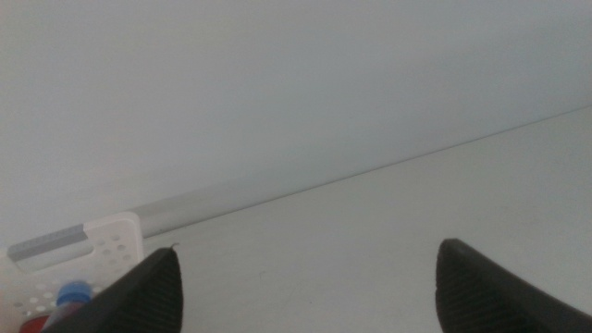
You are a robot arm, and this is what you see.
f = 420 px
The bottle located at <75, 292> sits forty-six centimetres from the camera.
Aligning the TCP with the bottle located at <75, 292> requires a shift to the left.
